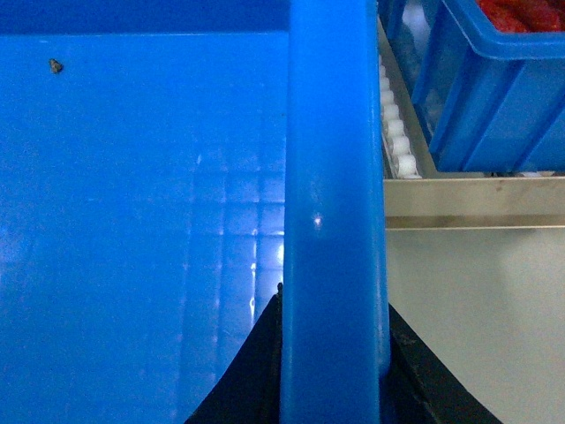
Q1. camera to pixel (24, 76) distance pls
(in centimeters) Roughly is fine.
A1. ~26 cm

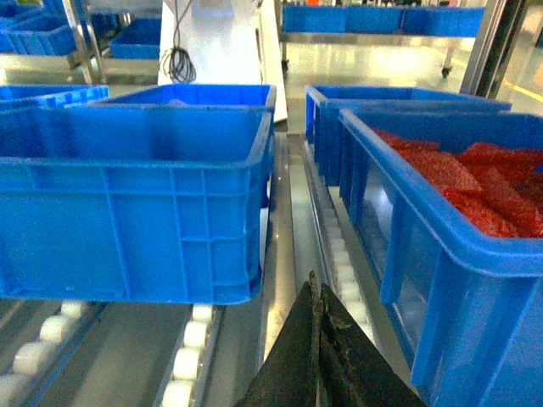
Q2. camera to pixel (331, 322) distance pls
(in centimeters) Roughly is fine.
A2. ~8 cm

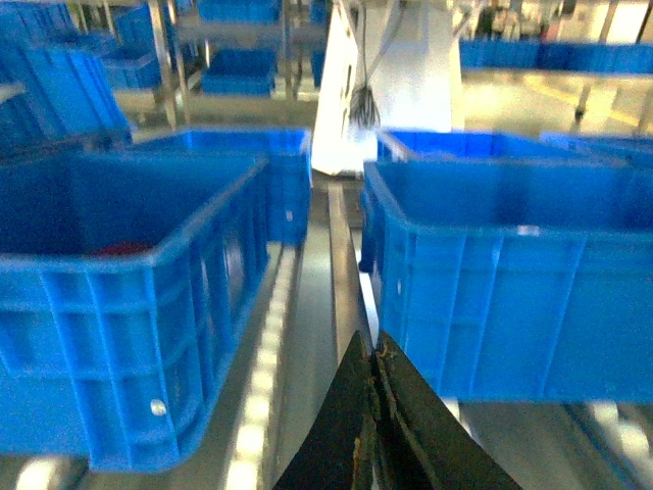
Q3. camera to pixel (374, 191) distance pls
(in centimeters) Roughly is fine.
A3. ~40 cm

